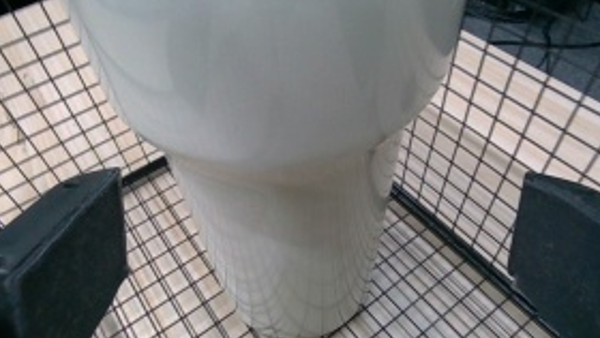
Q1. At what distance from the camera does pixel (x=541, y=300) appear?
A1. It's roughly 3.5 in from the lens.

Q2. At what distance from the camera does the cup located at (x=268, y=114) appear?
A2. It's roughly 3.5 in from the lens.

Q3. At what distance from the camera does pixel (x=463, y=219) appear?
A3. It's roughly 10.5 in from the lens.

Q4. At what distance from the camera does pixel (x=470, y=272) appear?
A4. It's roughly 9.7 in from the lens.

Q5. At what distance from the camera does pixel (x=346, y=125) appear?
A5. It's roughly 3.8 in from the lens.

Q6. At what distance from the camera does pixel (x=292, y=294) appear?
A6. It's roughly 7.0 in from the lens.

